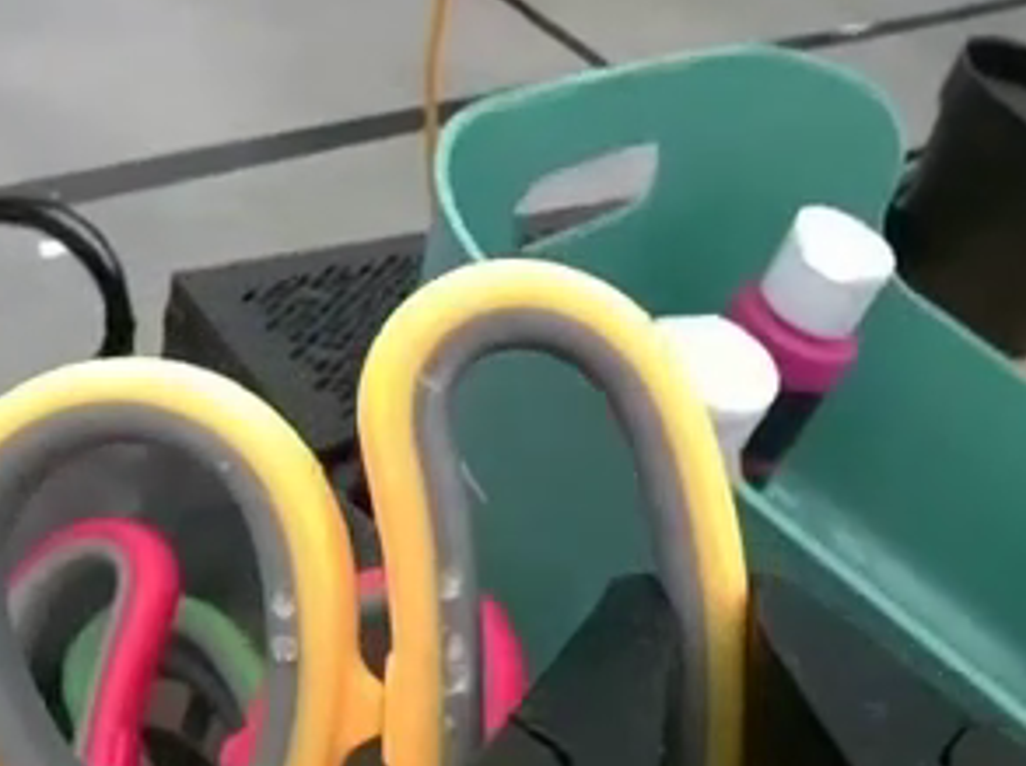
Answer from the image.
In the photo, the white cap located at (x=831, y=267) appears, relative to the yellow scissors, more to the right.
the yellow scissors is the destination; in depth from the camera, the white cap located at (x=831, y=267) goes closer
